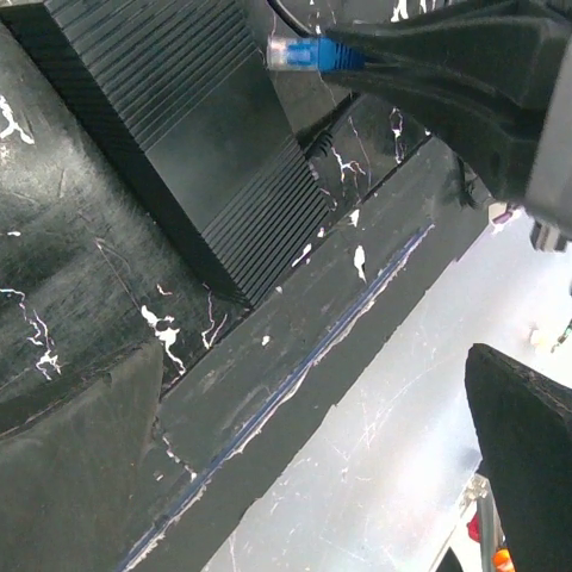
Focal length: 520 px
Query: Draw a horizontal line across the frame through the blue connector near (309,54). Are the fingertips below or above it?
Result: In the frame, the fingertips are below the blue connector near (309,54).
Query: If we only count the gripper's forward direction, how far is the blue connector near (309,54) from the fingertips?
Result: About 13.3 centimetres along the axis.
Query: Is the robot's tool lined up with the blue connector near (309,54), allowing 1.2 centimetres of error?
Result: No
